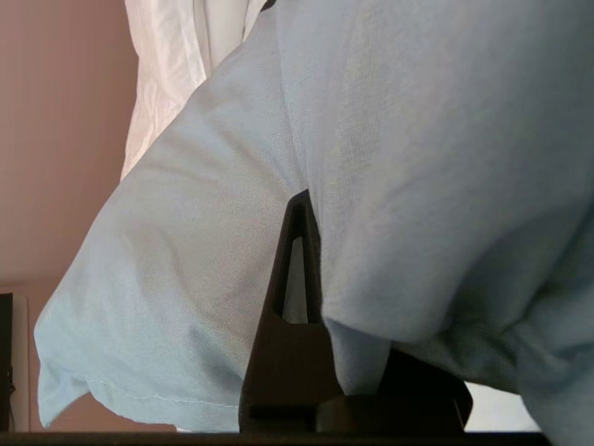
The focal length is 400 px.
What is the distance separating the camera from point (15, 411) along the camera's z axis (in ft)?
6.979

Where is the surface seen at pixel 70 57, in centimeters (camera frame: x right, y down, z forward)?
(-119.0, -86.7, 206.1)

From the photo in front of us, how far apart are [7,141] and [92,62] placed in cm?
64.1

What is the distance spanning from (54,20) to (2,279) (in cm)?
172.1

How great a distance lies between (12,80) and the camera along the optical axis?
200.7 cm

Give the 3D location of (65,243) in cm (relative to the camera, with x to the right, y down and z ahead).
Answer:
(-157.8, 13.6, 268.3)

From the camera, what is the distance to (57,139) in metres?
2.271

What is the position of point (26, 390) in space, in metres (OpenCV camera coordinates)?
(-1.534, 0.950, 2.225)

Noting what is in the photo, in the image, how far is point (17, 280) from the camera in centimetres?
267.8

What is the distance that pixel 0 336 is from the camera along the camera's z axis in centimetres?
237.1

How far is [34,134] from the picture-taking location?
7.219 feet

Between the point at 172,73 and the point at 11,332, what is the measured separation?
227.6 centimetres

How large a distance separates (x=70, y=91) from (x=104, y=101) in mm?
176

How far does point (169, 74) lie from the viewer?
38.84 inches

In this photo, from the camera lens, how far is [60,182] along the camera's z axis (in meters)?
2.426

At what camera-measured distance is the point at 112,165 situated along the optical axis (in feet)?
8.231
